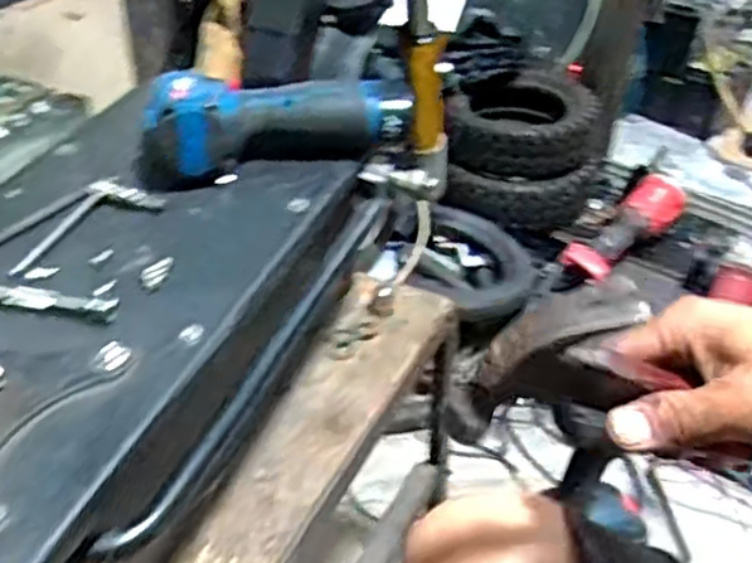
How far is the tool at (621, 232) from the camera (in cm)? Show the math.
Edge pixels: (574, 275), (675, 183)
Actual span parallel to the image plane ≈ 20.8 cm
Span in the image = √((675 − 574)² + (275 − 183)²) = 137 px
Focal length ≈ 860 px
Distance = focal length × actual span / span in the image = 860 × 20.8 / 137 = 130.6 cm
